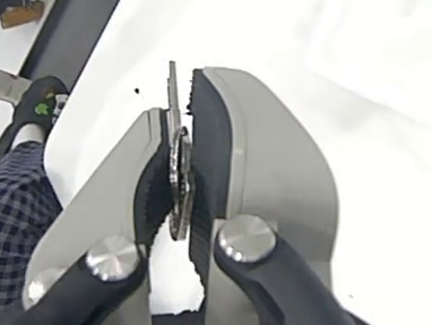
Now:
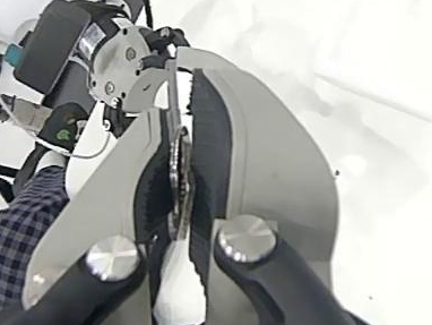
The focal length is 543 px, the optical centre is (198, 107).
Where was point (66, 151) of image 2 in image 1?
[44, 126]
